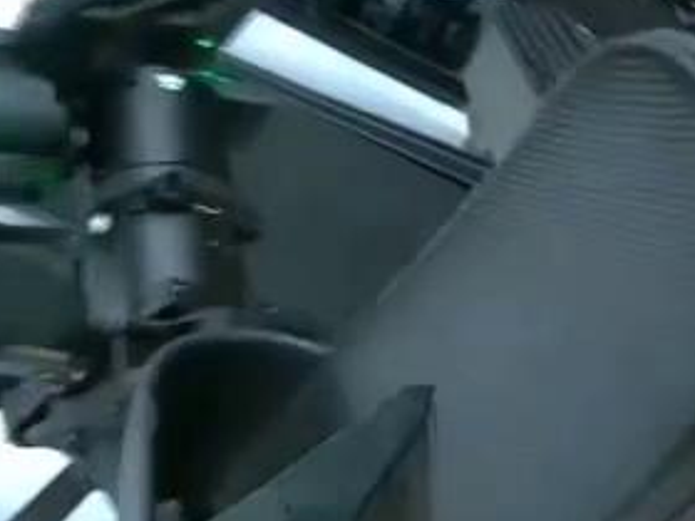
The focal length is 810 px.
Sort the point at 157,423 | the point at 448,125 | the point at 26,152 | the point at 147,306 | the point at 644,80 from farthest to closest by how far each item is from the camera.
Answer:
the point at 448,125 > the point at 26,152 > the point at 147,306 > the point at 157,423 > the point at 644,80

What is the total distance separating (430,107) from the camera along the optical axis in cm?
355.2

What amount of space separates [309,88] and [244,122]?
3.116m

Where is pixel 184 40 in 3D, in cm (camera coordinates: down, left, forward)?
(-8.1, 5.8, 31.6)

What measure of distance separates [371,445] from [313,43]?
3645 millimetres

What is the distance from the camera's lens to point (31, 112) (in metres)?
0.292

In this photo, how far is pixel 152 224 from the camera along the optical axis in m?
0.277

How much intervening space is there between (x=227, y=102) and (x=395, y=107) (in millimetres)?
3227

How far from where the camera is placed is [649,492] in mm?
129

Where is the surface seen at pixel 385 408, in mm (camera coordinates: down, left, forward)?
(17, -5, 96)

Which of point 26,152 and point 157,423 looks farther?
point 26,152

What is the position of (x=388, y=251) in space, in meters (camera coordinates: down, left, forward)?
(-0.034, -0.176, 3.246)

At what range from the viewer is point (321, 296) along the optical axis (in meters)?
3.250

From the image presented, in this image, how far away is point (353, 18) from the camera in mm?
3831

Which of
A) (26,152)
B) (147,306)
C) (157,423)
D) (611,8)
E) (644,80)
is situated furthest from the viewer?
(611,8)

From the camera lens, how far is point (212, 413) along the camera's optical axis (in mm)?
235

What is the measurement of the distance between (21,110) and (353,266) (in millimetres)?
2956

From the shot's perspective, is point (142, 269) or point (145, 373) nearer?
point (145, 373)

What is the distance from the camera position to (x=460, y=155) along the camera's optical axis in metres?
3.335

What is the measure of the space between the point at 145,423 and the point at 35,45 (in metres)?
0.148

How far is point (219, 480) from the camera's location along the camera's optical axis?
0.769 ft

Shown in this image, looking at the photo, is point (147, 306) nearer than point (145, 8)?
Yes

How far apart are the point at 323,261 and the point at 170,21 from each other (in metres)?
2.915
